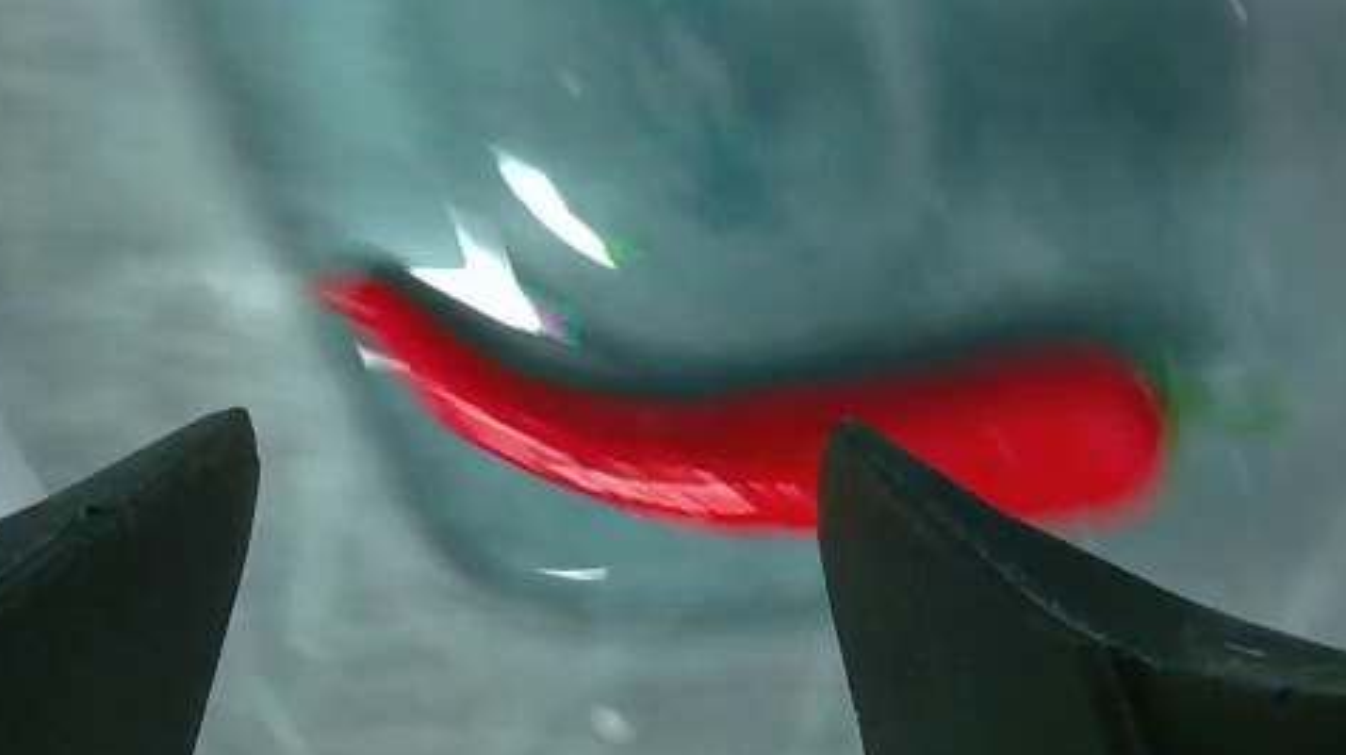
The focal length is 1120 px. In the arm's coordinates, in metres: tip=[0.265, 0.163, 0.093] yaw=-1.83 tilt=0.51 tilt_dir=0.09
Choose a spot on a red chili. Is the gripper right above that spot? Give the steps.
Red chili: pixel (1039, 428)
Going straight down, the gripper lands at: (623, 239)
Gap right in the image ≈ 0.081 m
Gap up in the image ≈ -0.025 m
Image right, in the arm's axes = (cos(yaw), sin(yaw)) = (cos(-1.83), sin(-1.83)) = (-0.256, -0.967)
Image up, in the arm's axes = (-sin(yaw), cos(yaw)) = (0.967, -0.256)
Move = gap right × image right + gap up × image up = 0.081 × (-0.256, -0.967) + (-0.025) × (0.967, -0.256) = (-0.045, -0.072) m
New position = tip + move = (0.265, 0.163) + (-0.045, -0.072) = (0.220, 0.091) m
Distance to move = √((-0.045)² + (-0.072)²) = 0.085 m
Lined up (within 0.02 m)? 0.085 ≥ 0.02, so no
